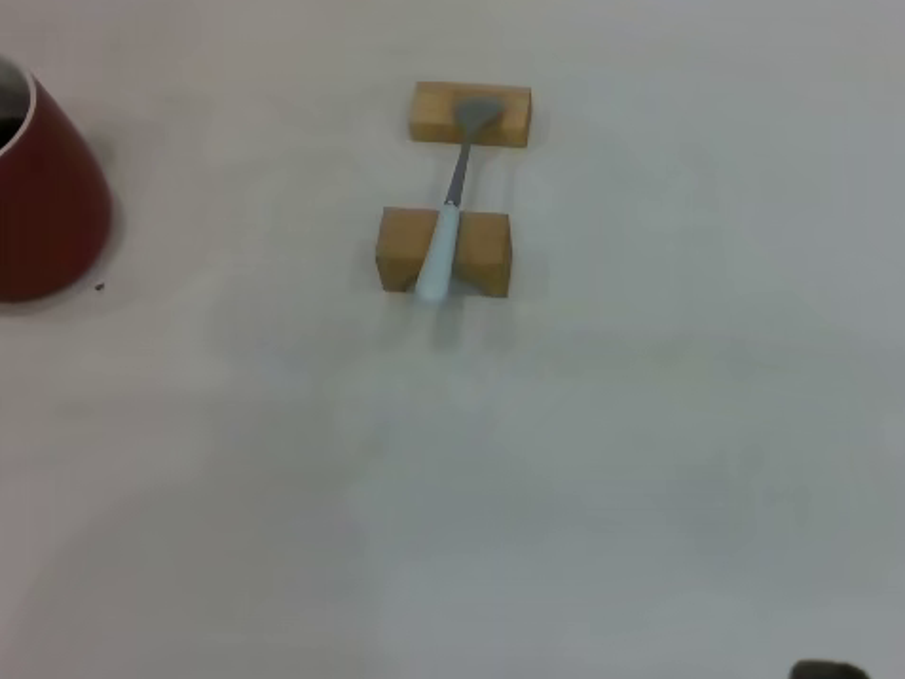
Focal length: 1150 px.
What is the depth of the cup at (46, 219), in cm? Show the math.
Actual size ~ 9.6 cm
Opposite edges: (46, 91), (46, 294)
Apparent size = 294 - 91 = 203 px
Depth = focal length * actual size / apparent size = 1150 * 9.6 / 203 = 54.4 cm
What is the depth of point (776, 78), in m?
0.636
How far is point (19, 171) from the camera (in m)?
0.511
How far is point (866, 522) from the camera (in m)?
0.508
